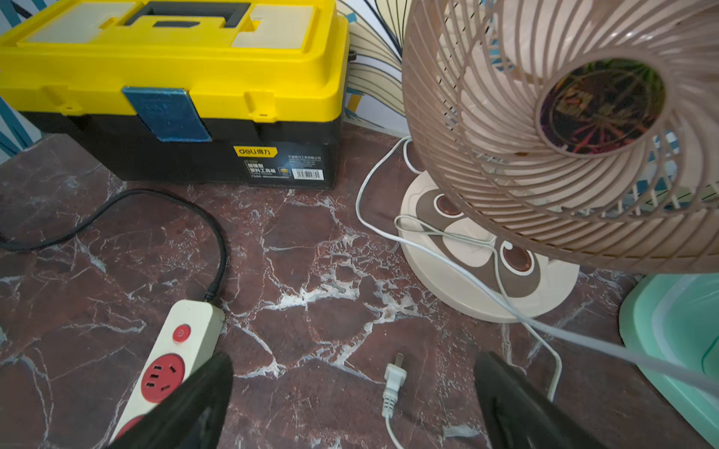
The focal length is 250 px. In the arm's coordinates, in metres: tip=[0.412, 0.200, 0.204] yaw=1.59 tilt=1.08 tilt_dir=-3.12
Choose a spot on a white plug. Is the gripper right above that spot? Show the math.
White plug: pixel (395, 375)
Spot straight below the gripper: (353, 394)
Offset right in the image ≈ 0.038 m
Offset up in the image ≈ 0.014 m
Image right, in the arm's axes = (cos(yaw), sin(yaw)) = (cos(1.59), sin(1.59)) = (-0.019, 1.000)
Image up, in the arm's axes = (-sin(yaw), cos(yaw)) = (-1.000, -0.019)
Move = offset right × image right + offset up × image up = 0.038 × (-0.019, 1.000) + 0.014 × (-1.000, -0.019) = (-0.015, 0.038) m
Goal = tip + move = (0.412, 0.200) + (-0.015, 0.038) = (0.397, 0.238) m
Distance to move = √((-0.015)² + 0.038²) = 0.041 m
Lined up (within 0.02 m)? 0.041 ≥ 0.02, so no
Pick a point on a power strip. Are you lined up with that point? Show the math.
Power strip: pixel (185, 342)
Spot straight below the gripper: (353, 394)
Offset right in the image ≈ -0.167 m
Offset up in the image ≈ 0.038 m
Image right, in the arm's axes = (cos(yaw), sin(yaw)) = (cos(1.59), sin(1.59)) = (-0.019, 1.000)
Image up, in the arm's axes = (-sin(yaw), cos(yaw)) = (-1.000, -0.019)
Move = offset right × image right + offset up × image up = -0.167 × (-0.019, 1.000) + 0.038 × (-1.000, -0.019) = (-0.035, -0.168) m
Goal = tip + move = (0.412, 0.200) + (-0.035, -0.168) = (0.377, 0.032) m
Distance to move = √((-0.035)² + (-0.168)²) = 0.172 m
Lined up (within 0.02 m)? 0.172 ≥ 0.02, so no
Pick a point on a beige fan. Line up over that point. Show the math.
Beige fan: pixel (563, 101)
Spot straight below the gripper: (353, 394)
Offset right in the image ≈ 0.105 m
Offset up in the image ≈ 0.109 m
Image right, in the arm's axes = (cos(yaw), sin(yaw)) = (cos(1.59), sin(1.59)) = (-0.019, 1.000)
Image up, in the arm's axes = (-sin(yaw), cos(yaw)) = (-1.000, -0.019)
Move = offset right × image right + offset up × image up = 0.105 × (-0.019, 1.000) + 0.109 × (-1.000, -0.019) = (-0.111, 0.103) m
Goal = tip + move = (0.412, 0.200) + (-0.111, 0.103) = (0.301, 0.303) m
Distance to move = √((-0.111)² + 0.103²) = 0.151 m
Lined up already (within 0.02 m)? 0.151 ≥ 0.02, so no
